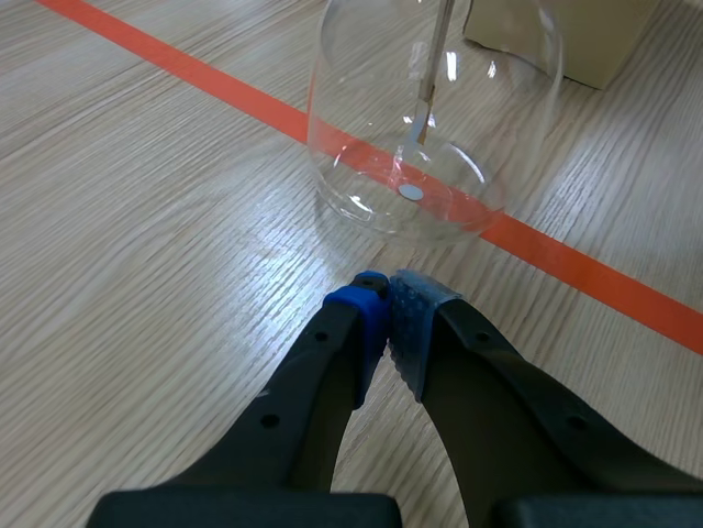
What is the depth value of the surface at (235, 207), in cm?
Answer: 19.7 centimetres from the camera.
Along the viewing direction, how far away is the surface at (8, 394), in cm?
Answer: Somewhere near 14.7 centimetres.
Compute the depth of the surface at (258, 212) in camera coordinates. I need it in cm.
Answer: I'd say 19.6 centimetres.
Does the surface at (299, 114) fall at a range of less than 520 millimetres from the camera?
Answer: yes
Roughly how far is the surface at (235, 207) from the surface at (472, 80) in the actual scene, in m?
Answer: Best guess: 0.166 metres.
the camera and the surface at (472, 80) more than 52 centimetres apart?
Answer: no
